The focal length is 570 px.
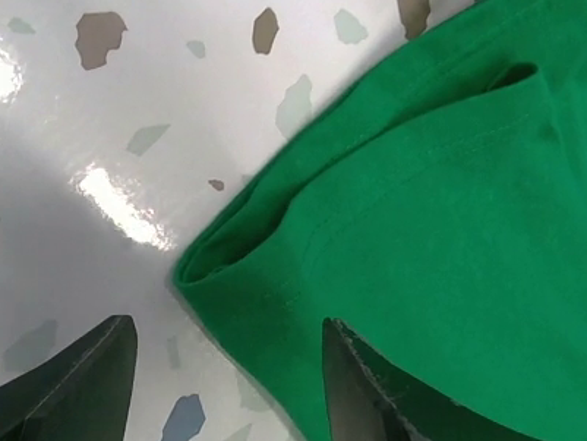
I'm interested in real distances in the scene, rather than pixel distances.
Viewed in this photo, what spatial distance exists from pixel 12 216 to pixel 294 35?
9.9 cm

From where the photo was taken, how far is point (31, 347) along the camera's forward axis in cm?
14.9

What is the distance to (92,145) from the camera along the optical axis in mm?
153

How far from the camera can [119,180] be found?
15.7 cm

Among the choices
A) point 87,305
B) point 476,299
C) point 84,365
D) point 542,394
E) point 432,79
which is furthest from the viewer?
point 542,394

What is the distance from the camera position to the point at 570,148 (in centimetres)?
24.4

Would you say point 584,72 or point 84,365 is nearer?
point 84,365

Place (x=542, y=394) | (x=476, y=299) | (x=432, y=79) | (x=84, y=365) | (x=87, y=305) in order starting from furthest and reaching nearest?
(x=542, y=394) → (x=476, y=299) → (x=432, y=79) → (x=87, y=305) → (x=84, y=365)

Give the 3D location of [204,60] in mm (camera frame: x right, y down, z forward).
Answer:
(-26, -46, 166)

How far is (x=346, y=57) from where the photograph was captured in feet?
0.622

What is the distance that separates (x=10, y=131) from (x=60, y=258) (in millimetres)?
36

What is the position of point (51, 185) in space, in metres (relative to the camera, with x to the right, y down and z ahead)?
(-0.064, -0.009, 0.148)

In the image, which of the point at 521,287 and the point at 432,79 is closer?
the point at 432,79

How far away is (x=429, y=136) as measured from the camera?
7.96 inches

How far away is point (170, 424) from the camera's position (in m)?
0.171

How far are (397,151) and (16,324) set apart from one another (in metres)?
0.130

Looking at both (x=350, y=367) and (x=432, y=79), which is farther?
(x=432, y=79)

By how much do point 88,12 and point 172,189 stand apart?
5.2 centimetres

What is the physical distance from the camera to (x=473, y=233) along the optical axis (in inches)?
8.71

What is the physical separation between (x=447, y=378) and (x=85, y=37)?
0.575ft

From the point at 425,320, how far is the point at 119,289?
114 mm

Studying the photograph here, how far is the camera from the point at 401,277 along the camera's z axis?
20.6 cm

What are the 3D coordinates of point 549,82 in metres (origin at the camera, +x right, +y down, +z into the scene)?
(0.100, -0.054, 0.230)
